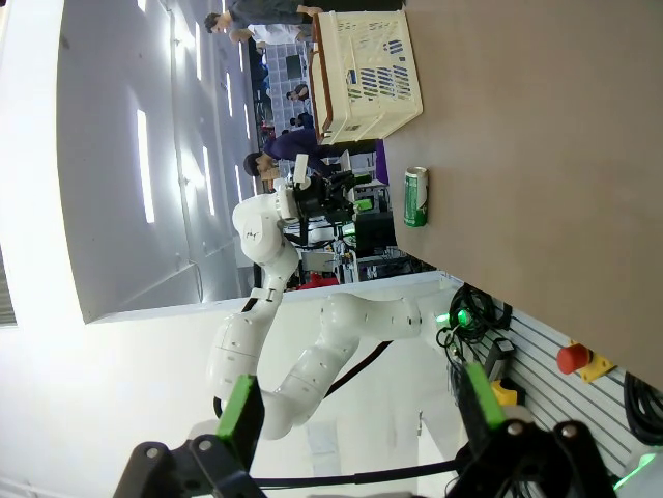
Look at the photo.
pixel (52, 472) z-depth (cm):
117.4
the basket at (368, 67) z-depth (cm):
65.7
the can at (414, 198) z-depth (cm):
75.4
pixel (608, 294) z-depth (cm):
30.1
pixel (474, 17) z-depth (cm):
45.5
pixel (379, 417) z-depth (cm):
109.1
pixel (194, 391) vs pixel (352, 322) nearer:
pixel (352, 322)
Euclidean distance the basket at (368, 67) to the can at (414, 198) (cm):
27.9
